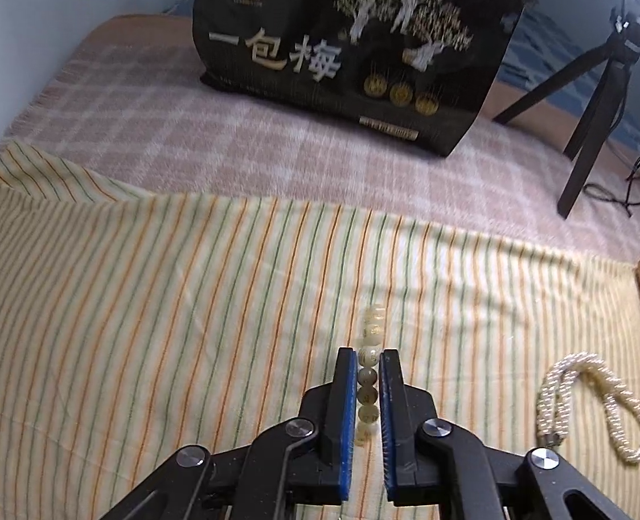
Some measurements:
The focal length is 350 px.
> Find the distance between the spot at pixel (508, 250) and the camera. No need to be exact. Say it as you would aloud.
Two hundred twenty-two millimetres.
> Find the distance between the spot at pixel (629, 70) and the camera. No need to be exact. Say it as you would aloud.
One hundred seventy-five millimetres.
> Find the distance between the spot at pixel (201, 472) and the camera. No need to be exact. Say it as you would aloud.
Sixty-three millimetres.
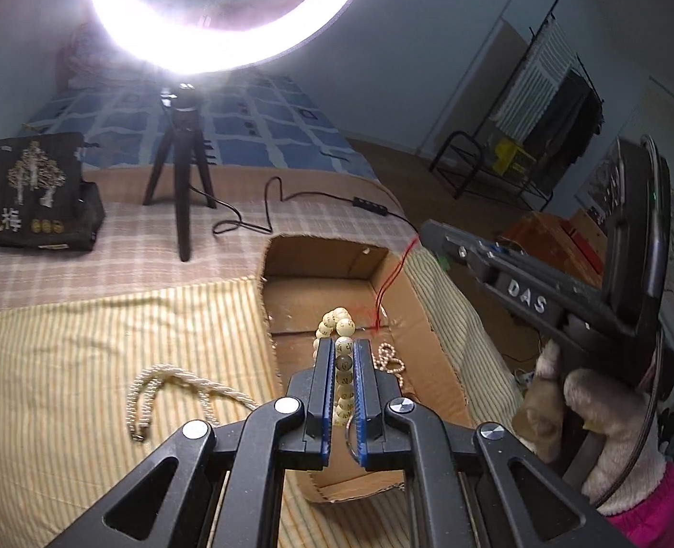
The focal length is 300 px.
> Find the distance between the spot at pixel (241, 240) and the camera. No need to be exact. Say it as you would aloud.
Three hundred eighty-four millimetres.
> Find the distance between the spot at pixel (268, 448) and the camera. No need to be exact. Say it as you would aloud.
Sixty millimetres.
> Find the distance between the spot at pixel (500, 224) and the camera. No need to be exact. Say it as you would aloud.
One thousand eight hundred fifty millimetres.
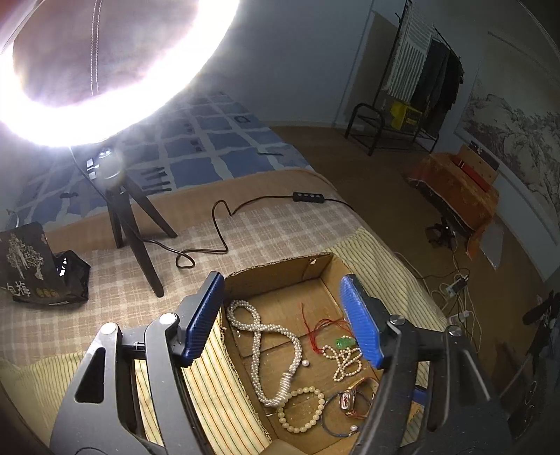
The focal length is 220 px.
> Find the distance between the spot at pixel (185, 141) and the camera. No need to be exact. Say it as you would aloud.
Six hundred sixteen millimetres.
> Find the distance between the spot at pixel (453, 161) and the camera. No need to be exact. Say it as you would aloud.
One thousand three hundred twenty-six millimetres.
> Find the distance between the spot at pixel (143, 93) and the camera. No need to be exact. Say it as you would aloud.
One hundred thirty-nine millimetres.
